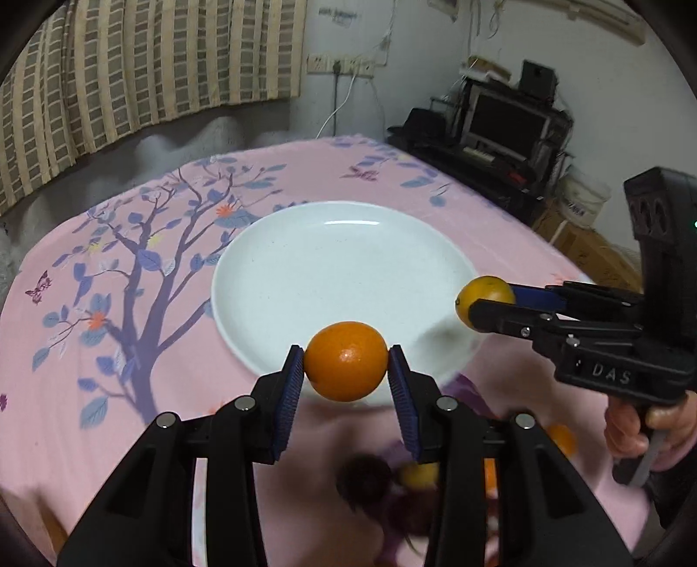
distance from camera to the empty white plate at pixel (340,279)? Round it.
Roughly 0.28 meters.
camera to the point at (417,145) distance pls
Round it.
1.12 meters, roughly.
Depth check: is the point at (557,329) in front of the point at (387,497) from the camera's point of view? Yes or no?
yes
